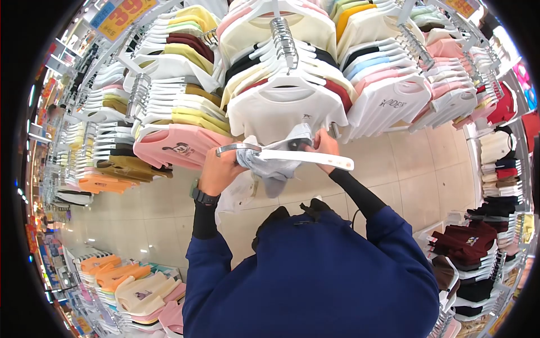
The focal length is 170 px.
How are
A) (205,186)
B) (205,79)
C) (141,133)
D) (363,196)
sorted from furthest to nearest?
(205,79), (141,133), (363,196), (205,186)

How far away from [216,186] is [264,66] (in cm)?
41.3

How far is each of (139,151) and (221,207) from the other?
22.41 inches

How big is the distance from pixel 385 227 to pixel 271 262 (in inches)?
11.29

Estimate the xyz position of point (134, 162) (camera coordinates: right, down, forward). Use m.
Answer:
(-0.841, -0.073, 0.706)

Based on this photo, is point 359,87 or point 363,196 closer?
point 363,196

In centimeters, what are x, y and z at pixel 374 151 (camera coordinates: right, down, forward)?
(99.4, -25.4, 167.3)

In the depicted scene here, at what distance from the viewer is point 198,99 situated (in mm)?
589

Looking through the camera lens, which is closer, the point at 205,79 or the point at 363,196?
the point at 363,196

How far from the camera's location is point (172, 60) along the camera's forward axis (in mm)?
437

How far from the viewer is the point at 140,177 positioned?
987 mm

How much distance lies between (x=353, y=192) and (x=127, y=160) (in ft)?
3.440

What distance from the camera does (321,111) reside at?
2.068ft

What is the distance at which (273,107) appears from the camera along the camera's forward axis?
0.578 meters

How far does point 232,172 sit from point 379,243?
35.9cm

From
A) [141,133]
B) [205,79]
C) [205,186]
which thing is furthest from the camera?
[205,79]

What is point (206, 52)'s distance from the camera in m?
0.580

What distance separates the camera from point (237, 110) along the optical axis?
54.2cm

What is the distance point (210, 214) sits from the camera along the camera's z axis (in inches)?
13.69

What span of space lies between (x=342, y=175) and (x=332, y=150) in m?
0.074

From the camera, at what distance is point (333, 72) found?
1.665ft

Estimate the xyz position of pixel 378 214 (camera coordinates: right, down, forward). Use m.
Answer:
(0.255, 0.104, 0.401)

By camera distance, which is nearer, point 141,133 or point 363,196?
point 363,196
